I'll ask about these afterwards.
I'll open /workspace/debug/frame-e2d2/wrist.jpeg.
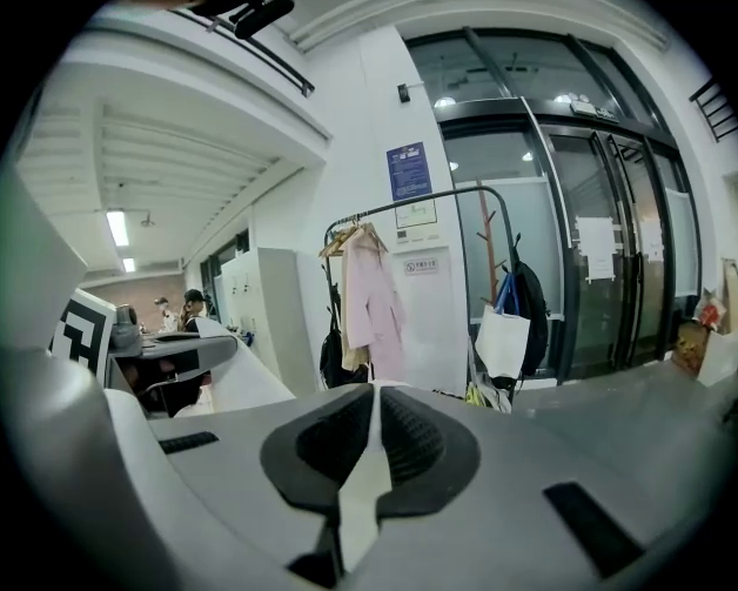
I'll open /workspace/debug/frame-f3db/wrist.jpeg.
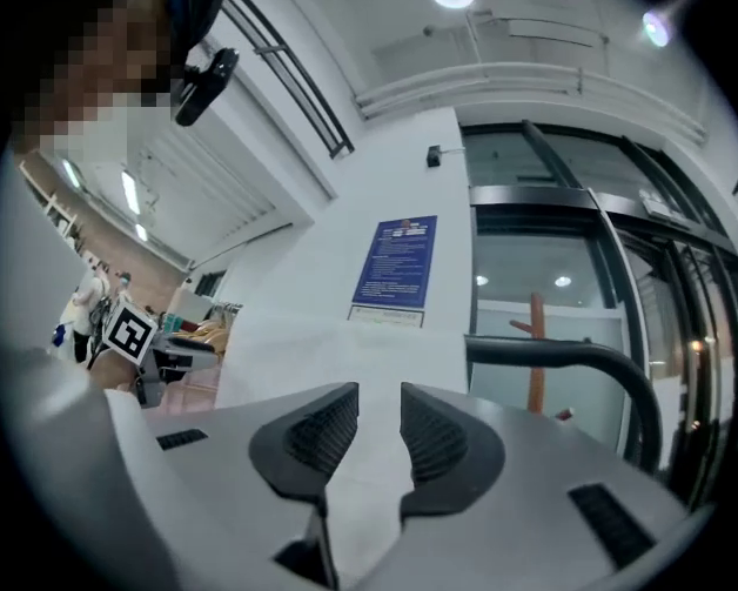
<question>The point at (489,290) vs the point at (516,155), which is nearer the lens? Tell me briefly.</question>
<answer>The point at (489,290), I think.</answer>
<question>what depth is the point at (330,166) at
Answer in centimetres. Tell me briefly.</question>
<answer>121 centimetres, roughly.</answer>
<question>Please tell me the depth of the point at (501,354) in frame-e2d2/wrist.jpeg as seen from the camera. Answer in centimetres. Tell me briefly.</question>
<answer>Around 62 centimetres.</answer>
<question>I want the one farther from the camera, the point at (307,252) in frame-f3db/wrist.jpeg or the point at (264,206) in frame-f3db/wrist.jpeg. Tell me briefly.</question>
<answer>The point at (264,206) in frame-f3db/wrist.jpeg is the farther one.</answer>
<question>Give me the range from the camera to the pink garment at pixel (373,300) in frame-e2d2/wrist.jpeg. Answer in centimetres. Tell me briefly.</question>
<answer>Roughly 91 centimetres.</answer>
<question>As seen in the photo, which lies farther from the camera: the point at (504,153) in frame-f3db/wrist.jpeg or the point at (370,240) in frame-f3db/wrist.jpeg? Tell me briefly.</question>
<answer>The more distant is the point at (504,153) in frame-f3db/wrist.jpeg.</answer>
